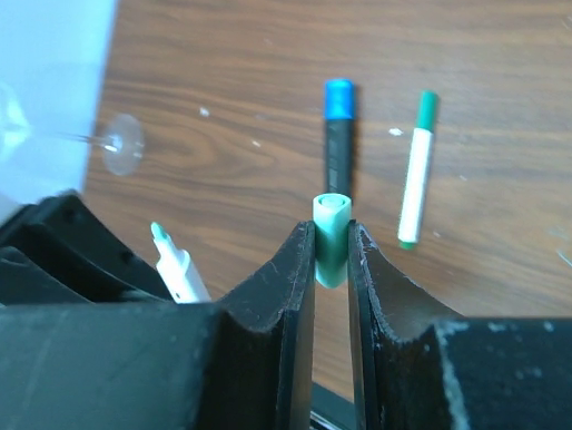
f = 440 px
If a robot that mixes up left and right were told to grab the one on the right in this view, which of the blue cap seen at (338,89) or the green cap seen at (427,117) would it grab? the blue cap
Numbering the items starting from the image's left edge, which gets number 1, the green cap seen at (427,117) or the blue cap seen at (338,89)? the blue cap
